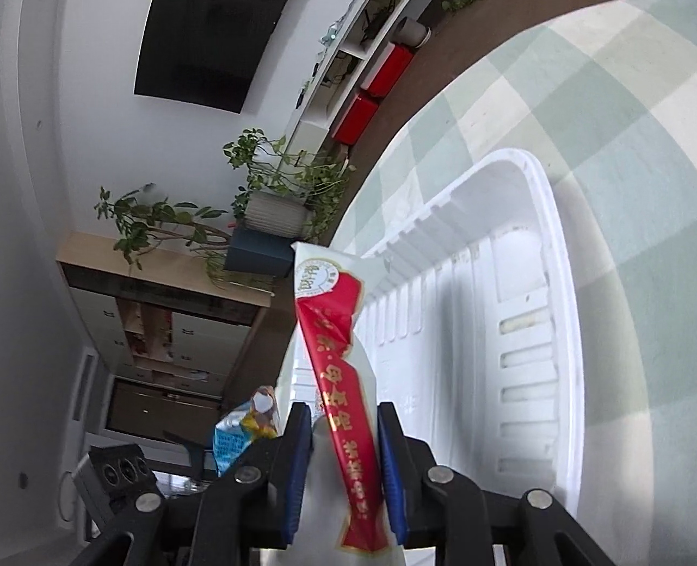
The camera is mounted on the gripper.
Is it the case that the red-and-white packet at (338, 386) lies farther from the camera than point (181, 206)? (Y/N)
N

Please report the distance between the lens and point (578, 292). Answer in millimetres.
99

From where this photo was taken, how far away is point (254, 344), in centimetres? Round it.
348

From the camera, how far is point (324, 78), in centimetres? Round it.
180

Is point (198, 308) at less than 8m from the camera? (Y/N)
Y

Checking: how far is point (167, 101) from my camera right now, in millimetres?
1844

